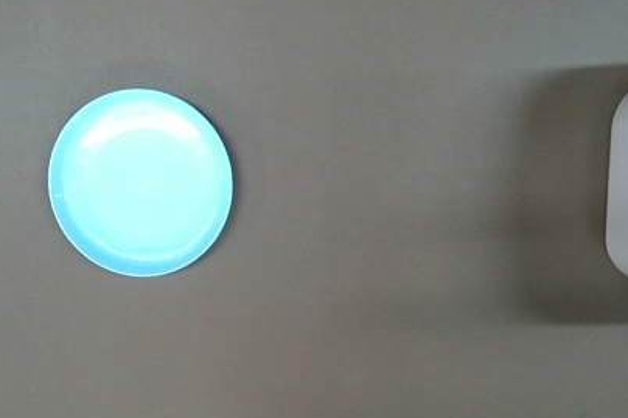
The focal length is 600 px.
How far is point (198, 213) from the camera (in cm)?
60.8
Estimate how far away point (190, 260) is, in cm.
60.6
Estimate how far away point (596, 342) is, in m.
0.619
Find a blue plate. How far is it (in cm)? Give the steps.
Location: (140, 168)
Edge pixels: (140, 89), (140, 275)
Apparent span = 275 - 89 = 186 px
Actual span ≈ 18.4 cm
Depth = focal length * actual span / apparent span = 600 * 18.4 / 186 = 59.4 cm
